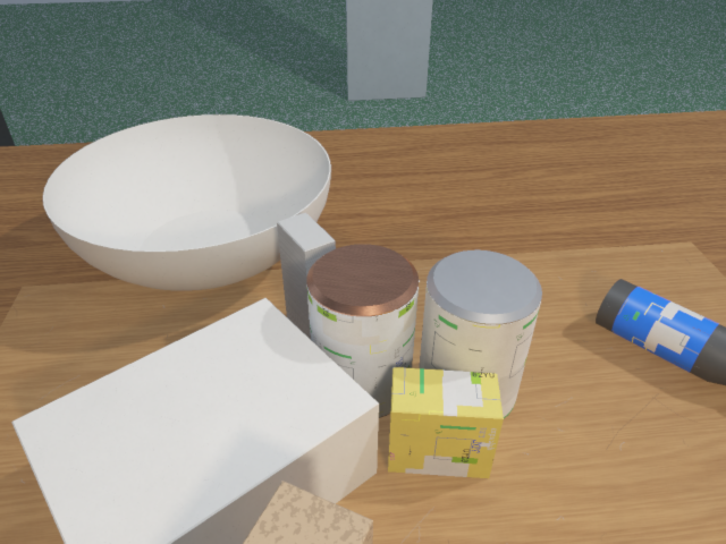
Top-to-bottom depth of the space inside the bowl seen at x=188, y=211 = 8.5 cm
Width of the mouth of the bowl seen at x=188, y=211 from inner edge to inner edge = 25.1 cm
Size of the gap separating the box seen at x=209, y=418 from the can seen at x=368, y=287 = 0.5 cm
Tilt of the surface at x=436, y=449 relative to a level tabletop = 90°
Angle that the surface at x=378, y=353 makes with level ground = 90°
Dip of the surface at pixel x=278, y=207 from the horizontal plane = 38°
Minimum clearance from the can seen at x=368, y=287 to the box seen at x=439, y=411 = 0.8 cm
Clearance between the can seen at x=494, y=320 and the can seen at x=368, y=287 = 0.5 cm
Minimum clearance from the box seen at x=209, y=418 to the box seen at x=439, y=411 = 0.8 cm
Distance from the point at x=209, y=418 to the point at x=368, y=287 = 12.4 cm
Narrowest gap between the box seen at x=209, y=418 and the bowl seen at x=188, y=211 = 5.6 cm
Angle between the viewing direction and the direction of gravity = 52°
